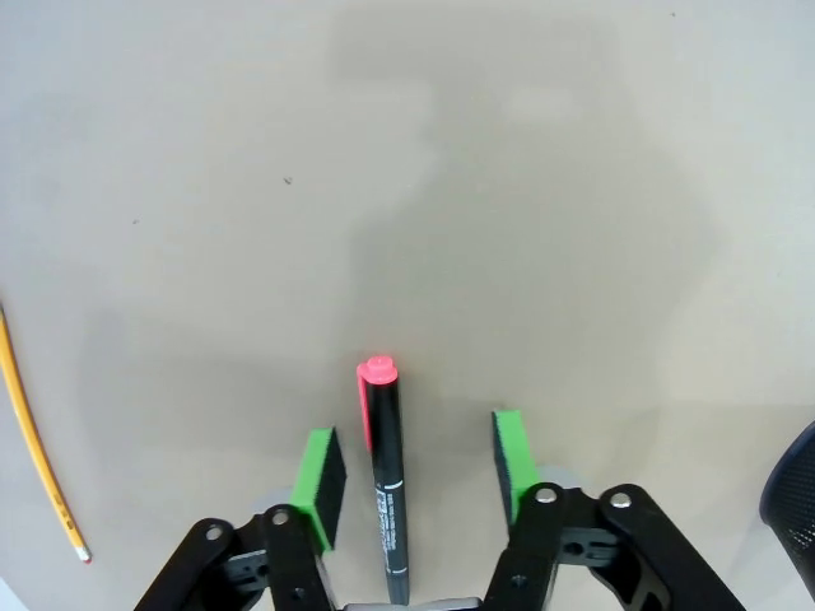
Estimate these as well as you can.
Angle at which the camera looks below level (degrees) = 69
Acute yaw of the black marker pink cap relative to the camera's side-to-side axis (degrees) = 73
